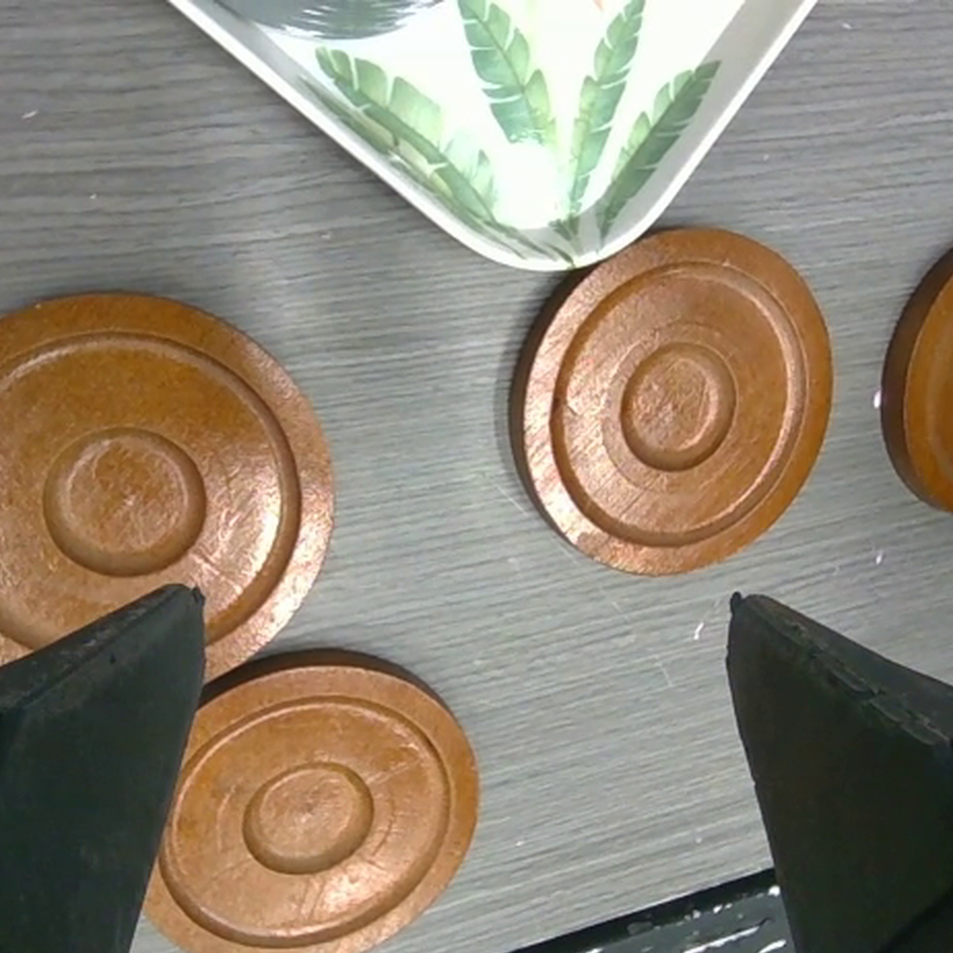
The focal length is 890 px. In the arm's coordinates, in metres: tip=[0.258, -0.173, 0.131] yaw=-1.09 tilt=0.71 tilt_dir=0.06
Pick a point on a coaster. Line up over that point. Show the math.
Coaster: pixel (110, 463)
Going straight down, the gripper lands at: (339, 477)
Gap right in the picture ≈ -0.059 m
Gap up in the picture ≈ 0.007 m
Picture right, in the arm's axes = (cos(yaw), sin(yaw)) = (cos(-1.09), sin(-1.09)) = (0.462, -0.887)
Picture up, in the arm's axes = (-sin(yaw), cos(yaw)) = (0.887, 0.462)
Move = gap right * picture right + gap up * picture up = -0.059 * (0.462, -0.887) + 0.007 * (0.887, 0.462) = (-0.021, 0.056) m
New position = tip + move = (0.258, -0.173) + (-0.021, 0.056) = (0.237, -0.117) m
Distance to move = sqrt((-0.021)^2 + 0.056^2) = 0.060 m
Already lined up (within 0.02 m)? 0.060 >= 0.02, so no
